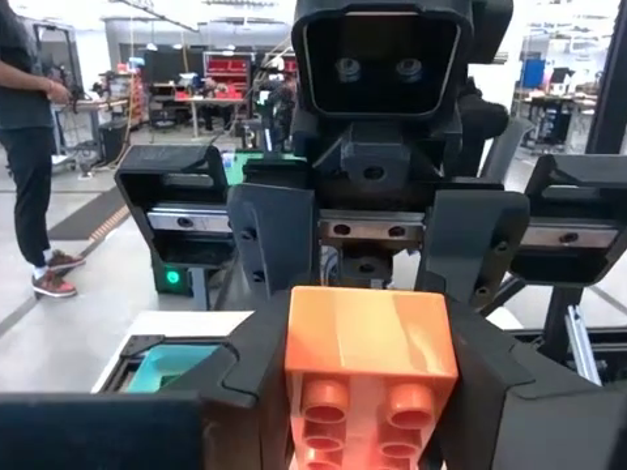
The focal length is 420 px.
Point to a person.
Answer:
(22, 118)

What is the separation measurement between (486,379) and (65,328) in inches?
108.80

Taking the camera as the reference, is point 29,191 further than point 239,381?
Yes

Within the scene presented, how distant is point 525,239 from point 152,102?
6.157m

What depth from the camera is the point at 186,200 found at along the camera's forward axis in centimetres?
18.0

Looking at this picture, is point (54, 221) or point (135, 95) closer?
point (54, 221)

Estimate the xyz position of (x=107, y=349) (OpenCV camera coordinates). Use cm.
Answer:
(-106.8, 59.4, 219.4)

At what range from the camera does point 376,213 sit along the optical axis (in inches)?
6.16

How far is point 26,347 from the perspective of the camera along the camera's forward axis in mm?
2211

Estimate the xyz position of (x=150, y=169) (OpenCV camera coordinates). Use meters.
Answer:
(-0.064, -0.026, 0.167)

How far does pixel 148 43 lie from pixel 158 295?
4.164 meters

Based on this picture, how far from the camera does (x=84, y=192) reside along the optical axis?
4.922 meters

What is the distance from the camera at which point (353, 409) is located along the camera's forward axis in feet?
0.281

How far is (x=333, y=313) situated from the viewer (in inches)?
3.52

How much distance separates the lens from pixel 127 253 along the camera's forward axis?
3.314 meters

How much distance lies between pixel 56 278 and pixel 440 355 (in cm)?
333.7

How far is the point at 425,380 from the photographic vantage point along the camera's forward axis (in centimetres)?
8.0

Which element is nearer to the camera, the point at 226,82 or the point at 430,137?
the point at 430,137
